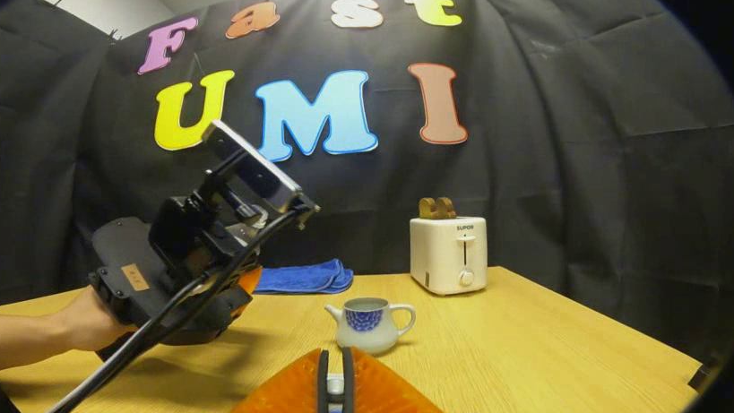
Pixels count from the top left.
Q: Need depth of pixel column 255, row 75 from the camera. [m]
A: 0.799 meters.
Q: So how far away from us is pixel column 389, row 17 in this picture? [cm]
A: 84.4 centimeters.
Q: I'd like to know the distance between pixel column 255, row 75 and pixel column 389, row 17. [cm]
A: 54.5 centimeters.
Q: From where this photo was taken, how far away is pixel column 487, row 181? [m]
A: 0.793 meters.
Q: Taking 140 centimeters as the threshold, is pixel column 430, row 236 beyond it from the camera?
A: No.
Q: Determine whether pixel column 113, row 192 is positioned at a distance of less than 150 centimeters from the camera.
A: Yes.
